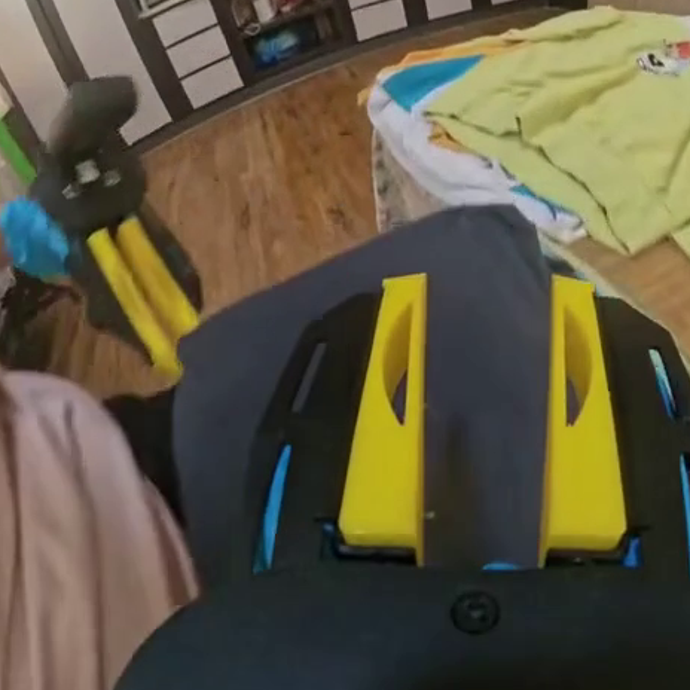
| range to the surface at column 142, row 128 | 256.8 cm |
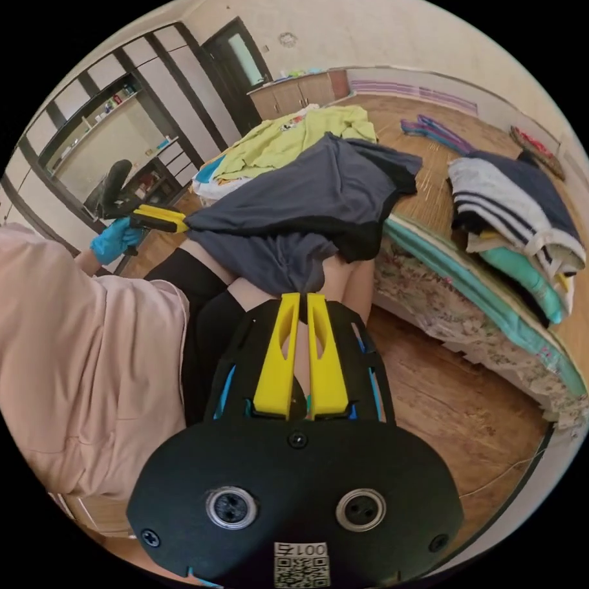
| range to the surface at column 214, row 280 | 31.1 cm |
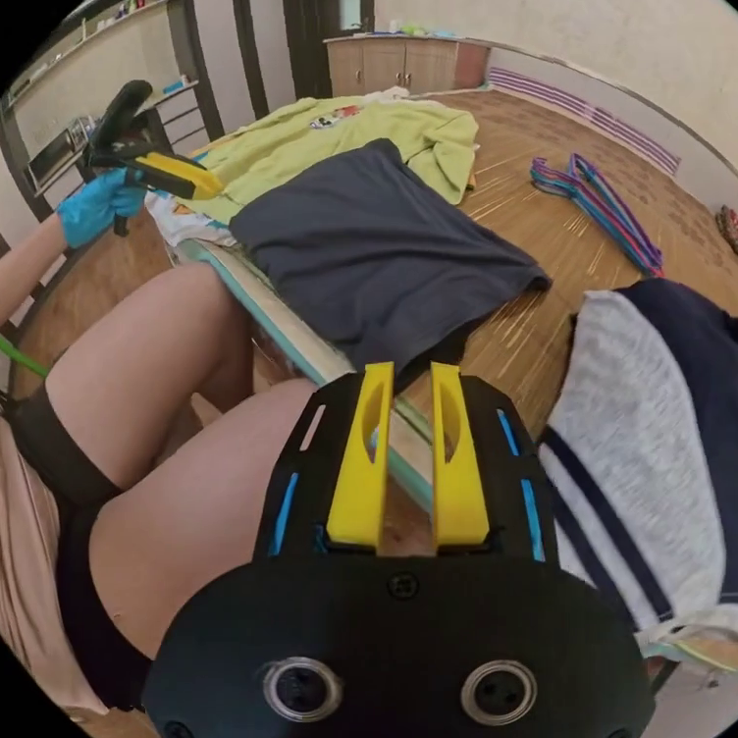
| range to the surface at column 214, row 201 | 44.8 cm |
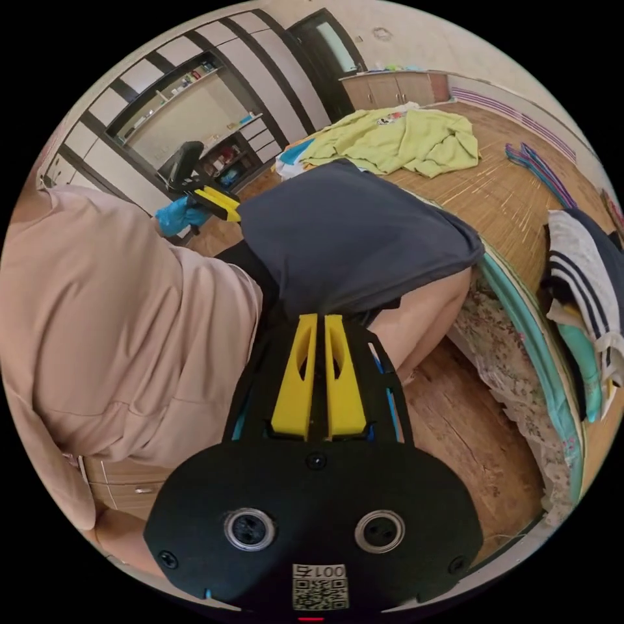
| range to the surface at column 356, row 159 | 44.5 cm |
